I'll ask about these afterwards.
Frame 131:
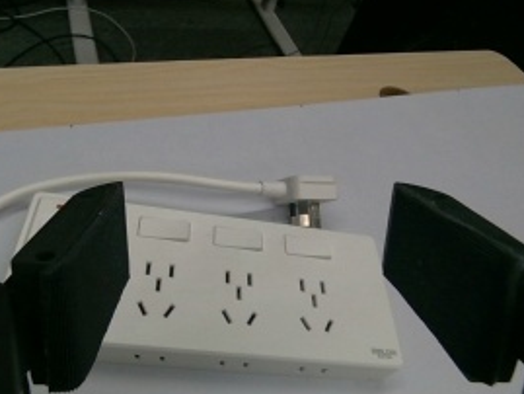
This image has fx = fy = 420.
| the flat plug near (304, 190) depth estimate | 28.0 cm |
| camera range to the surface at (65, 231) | 7.9 cm |
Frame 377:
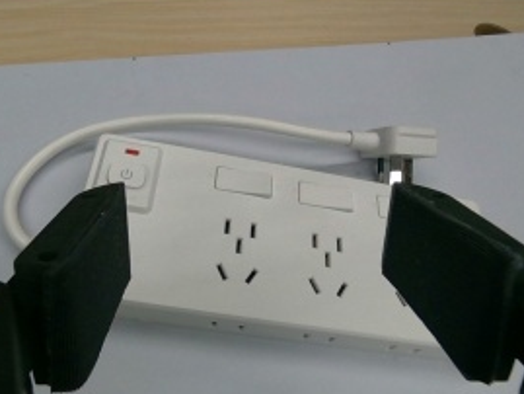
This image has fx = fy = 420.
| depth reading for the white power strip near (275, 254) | 20.2 cm |
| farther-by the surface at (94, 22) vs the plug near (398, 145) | 6.4 cm |
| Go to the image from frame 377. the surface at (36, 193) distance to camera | 21.3 cm |
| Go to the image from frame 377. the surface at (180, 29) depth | 32.6 cm |
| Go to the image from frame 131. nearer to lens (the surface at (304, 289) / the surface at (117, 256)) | the surface at (117, 256) |
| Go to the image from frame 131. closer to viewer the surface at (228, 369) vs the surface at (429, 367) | the surface at (228, 369) |
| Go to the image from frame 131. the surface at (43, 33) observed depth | 135.8 cm |
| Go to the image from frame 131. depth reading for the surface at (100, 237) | 8.4 cm |
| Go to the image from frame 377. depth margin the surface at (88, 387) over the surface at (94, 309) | 9.6 cm |
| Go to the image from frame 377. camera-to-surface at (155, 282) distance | 18.2 cm |
